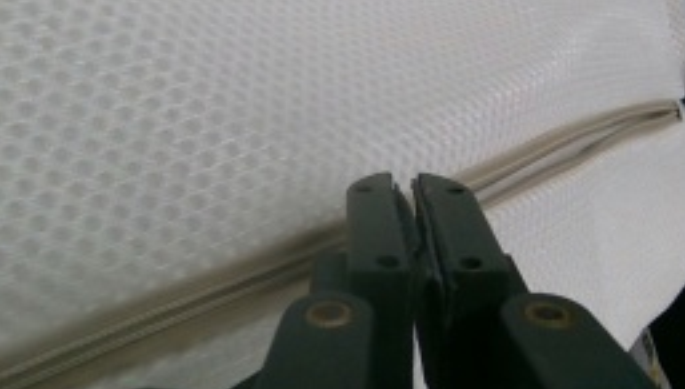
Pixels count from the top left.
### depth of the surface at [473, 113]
0.189 meters

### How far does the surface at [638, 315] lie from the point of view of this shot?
0.243 meters

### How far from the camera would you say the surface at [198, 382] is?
0.114 meters

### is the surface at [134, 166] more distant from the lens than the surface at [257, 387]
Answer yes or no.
Yes

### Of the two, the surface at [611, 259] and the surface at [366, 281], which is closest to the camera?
The surface at [366, 281]

